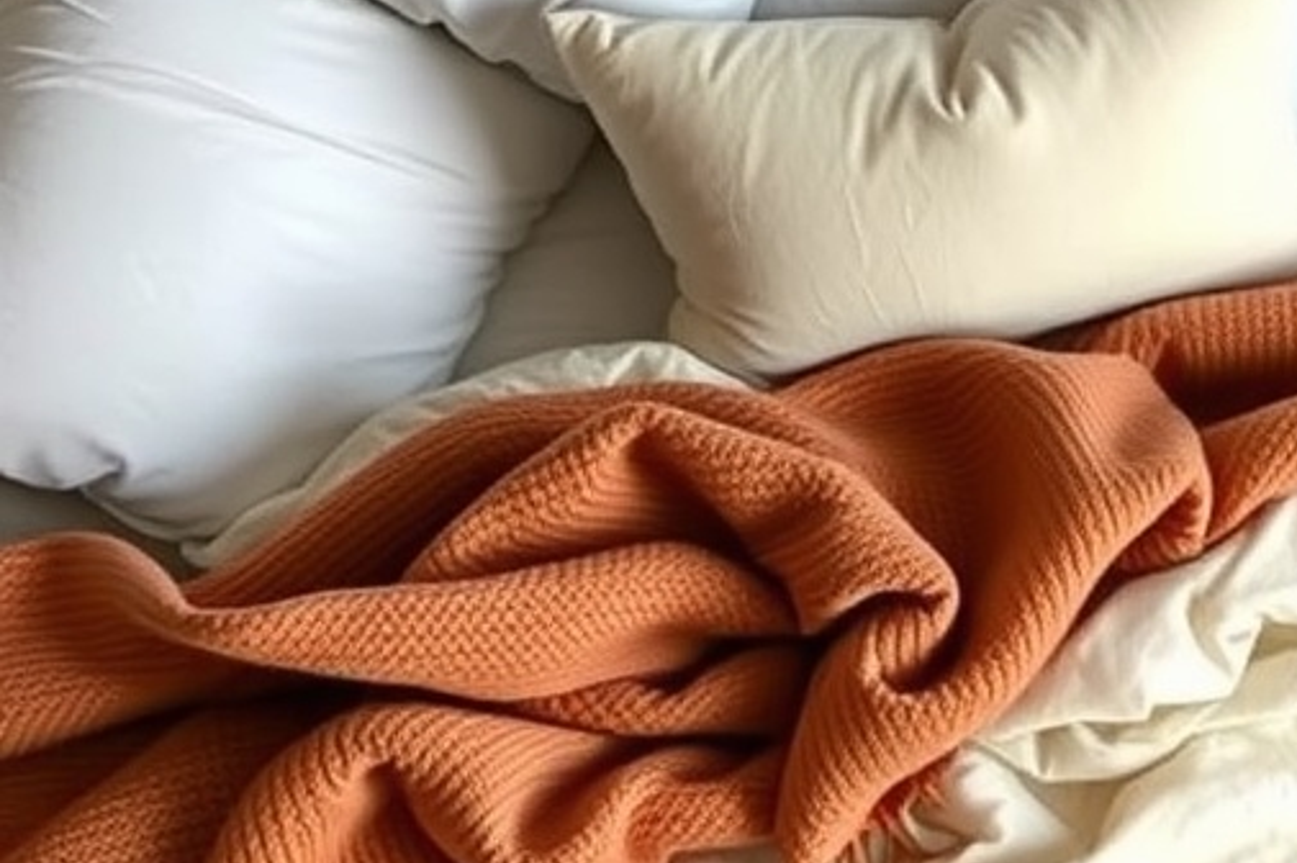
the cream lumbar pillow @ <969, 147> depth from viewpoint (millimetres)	3236
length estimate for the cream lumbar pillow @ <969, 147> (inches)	19.3
